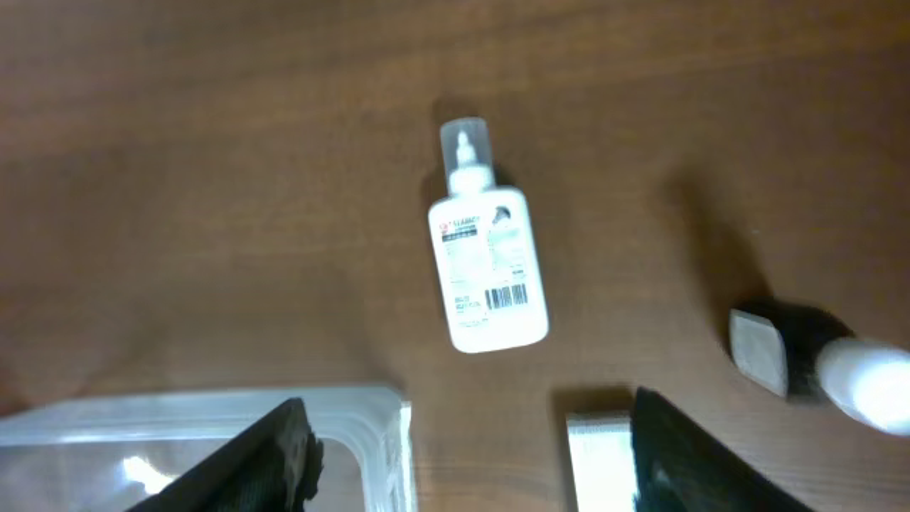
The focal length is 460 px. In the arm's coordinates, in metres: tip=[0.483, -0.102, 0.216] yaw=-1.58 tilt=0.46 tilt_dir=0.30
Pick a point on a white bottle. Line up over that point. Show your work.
White bottle: at (481, 235)
Spot straight below the gripper: (497, 313)
Offset right in the image ≈ -0.009 m
Offset up in the image ≈ 0.048 m
Image right, in the arm's axes = (cos(yaw), sin(yaw)) = (cos(-1.58), sin(-1.58)) = (-0.009, -1.000)
Image up, in the arm's axes = (-sin(yaw), cos(yaw)) = (1.000, -0.009)
Move = offset right × image right + offset up × image up = -0.009 × (-0.009, -1.000) + 0.048 × (1.000, -0.009) = (0.048, 0.009) m
Goal = tip + move = (0.483, -0.102) + (0.048, 0.009) = (0.531, -0.093) m
Length of the move = √(0.048² + 0.009²) = 0.049 m
Lined up already (within 0.02 m)? 0.049 ≥ 0.02, so no
